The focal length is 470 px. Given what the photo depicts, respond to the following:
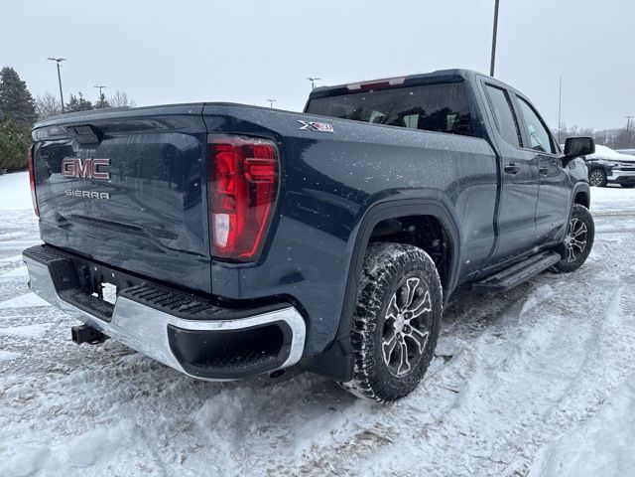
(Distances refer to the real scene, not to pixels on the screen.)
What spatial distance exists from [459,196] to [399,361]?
1.03m

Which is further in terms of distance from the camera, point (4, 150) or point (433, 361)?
point (4, 150)

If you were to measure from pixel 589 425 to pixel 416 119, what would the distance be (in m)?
2.21

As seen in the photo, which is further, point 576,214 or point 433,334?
point 576,214

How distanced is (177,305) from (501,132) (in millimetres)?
2712

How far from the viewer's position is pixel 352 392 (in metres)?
2.30

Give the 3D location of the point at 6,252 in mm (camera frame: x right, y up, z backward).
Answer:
(-4110, -190, -6219)

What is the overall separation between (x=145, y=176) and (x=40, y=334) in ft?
7.06

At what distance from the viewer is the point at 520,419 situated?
2.34 meters

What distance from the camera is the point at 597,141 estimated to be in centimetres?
5609

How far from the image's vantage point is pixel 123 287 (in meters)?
2.21

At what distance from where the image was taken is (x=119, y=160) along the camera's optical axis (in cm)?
206

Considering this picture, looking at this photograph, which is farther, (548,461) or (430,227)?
(430,227)

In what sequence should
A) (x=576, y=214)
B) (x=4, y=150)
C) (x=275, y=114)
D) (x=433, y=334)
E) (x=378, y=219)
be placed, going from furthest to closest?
1. (x=4, y=150)
2. (x=576, y=214)
3. (x=433, y=334)
4. (x=378, y=219)
5. (x=275, y=114)

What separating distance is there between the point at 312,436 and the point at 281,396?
393mm

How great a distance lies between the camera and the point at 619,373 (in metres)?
2.76

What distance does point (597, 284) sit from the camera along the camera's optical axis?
186 inches

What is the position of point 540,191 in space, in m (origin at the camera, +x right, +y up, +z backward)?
(1.86, 0.39, -3.92)

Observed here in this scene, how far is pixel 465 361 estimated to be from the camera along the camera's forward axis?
2967 mm

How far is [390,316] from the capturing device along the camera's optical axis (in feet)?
7.73

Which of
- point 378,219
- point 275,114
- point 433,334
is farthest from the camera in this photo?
point 433,334

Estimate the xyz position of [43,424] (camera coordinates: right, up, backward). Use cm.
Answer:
(-132, -89, -226)

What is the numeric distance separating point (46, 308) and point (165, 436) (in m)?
2.36
